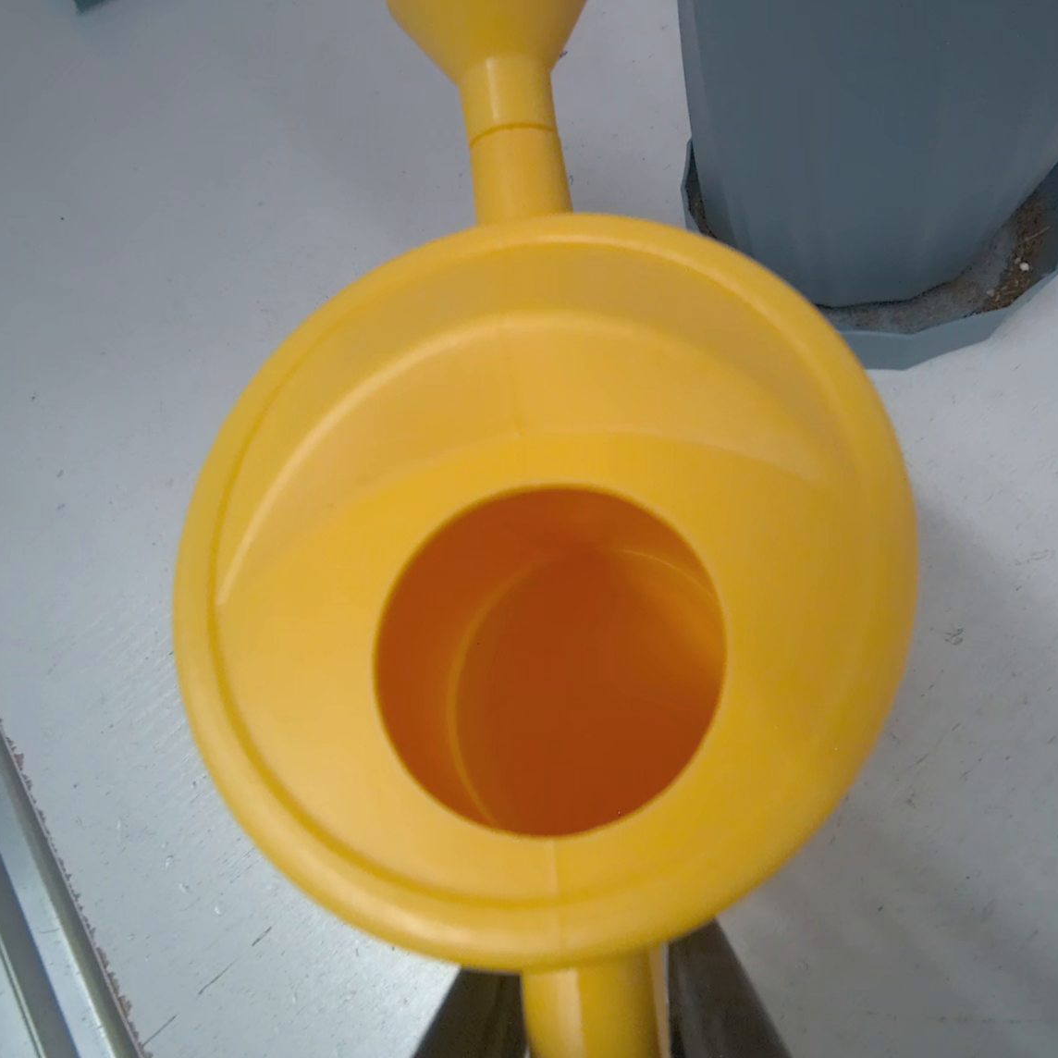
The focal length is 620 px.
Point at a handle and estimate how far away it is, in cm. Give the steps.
Position in the image: (588, 1002)
Opposite edges: (526, 1032), (668, 1026)
Span in the image = √((668 - 526)² + (1032 - 1026)²) = 142 px
Real span ≈ 1.5 cm
Distance from the camera = focal length × real span / span in the image = 620 × 1.5 / 142 = 6.5 cm
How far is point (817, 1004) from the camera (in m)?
0.157
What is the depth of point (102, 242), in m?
0.276
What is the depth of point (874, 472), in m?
0.070
